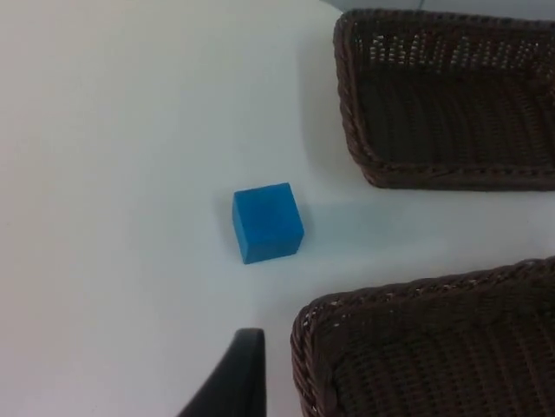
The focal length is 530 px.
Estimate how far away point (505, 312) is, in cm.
46.1
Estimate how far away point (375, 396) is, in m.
0.424
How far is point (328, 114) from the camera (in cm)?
55.7
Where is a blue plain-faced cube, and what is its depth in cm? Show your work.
Pixel: (266, 222)
Edges: (260, 188), (275, 258)
Apparent size = √((275 − 260)² + (258 − 188)²) = 72 px
Physical size ≈ 6.5 cm
Depth = focal length × physical size / apparent size = 530 × 6.5 / 72 = 47.8 cm
